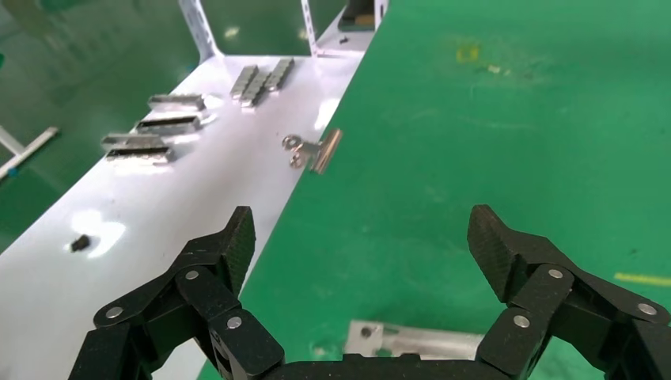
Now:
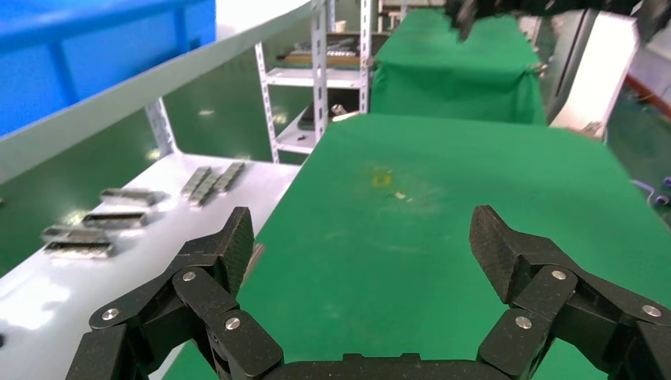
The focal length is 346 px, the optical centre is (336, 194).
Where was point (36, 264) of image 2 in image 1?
[101, 172]
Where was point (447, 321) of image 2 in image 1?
[579, 201]
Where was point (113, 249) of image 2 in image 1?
[172, 153]
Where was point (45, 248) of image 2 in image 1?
[107, 156]
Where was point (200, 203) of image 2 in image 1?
[253, 104]
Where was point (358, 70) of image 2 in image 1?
out of view
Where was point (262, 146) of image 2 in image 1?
hidden
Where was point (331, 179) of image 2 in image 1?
[405, 57]
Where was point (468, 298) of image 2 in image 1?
[602, 174]
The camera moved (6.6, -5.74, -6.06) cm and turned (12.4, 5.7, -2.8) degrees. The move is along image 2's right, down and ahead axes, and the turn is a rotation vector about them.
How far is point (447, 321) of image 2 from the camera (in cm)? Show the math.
Match in image 1: (579, 201)
Lens distortion: small
Without the rotation = (579, 201) rotated by (-12.4, -5.7, 2.8) degrees = (535, 285)
Disparity in x = 535 - 447 = 88 px
Pixels from centre = 535 - 336 = 199 px
Depth = (focal length × move right - pixels from centre × move ahead) / disparity = (346 × 6.6 - 199 × (-6.06)) / 88 = (2283.6 - (-1205.94)) / 88 = 3489.54 / 88 = 39.7 cm
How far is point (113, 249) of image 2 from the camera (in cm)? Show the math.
Match in image 1: (172, 153)
Lens distortion: small
Without the rotation = (172, 153) rotated by (-12.4, -5.7, 2.8) degrees = (129, 219)
Disparity in y = 219 - 249 = -30 px
Pixels from centre = 219 - 194 = 25 px
Depth = (focal length × move down - pixels from centre × move ahead) / disparity = (346 × (-5.74) - 25 × (-6.06)) / (-30) = (-1986.04 - (-151.5)) / (-30) = -1834.54 / (-30) = 61.2 cm
